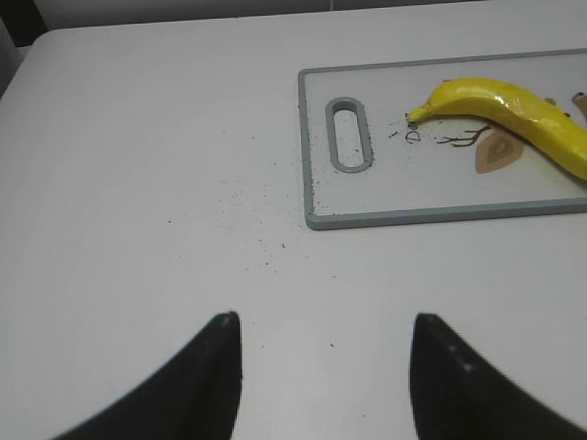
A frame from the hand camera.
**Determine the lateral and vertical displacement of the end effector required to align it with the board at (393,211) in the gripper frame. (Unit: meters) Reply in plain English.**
You'd move 0.063 m right and 0.065 m down.

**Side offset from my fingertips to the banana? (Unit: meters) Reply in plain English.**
From here, 0.180 m right.

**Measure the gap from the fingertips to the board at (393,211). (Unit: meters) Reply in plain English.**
Roughly 0.307 m.

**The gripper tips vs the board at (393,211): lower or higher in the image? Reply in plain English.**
The gripper tips are lower in the image.

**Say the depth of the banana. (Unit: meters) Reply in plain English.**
Its depth is about 0.438 m.

